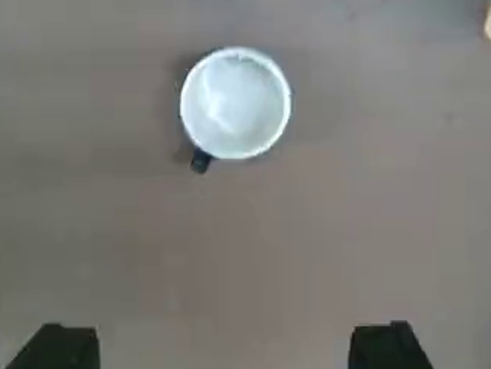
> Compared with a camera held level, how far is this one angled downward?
Around 74 degrees
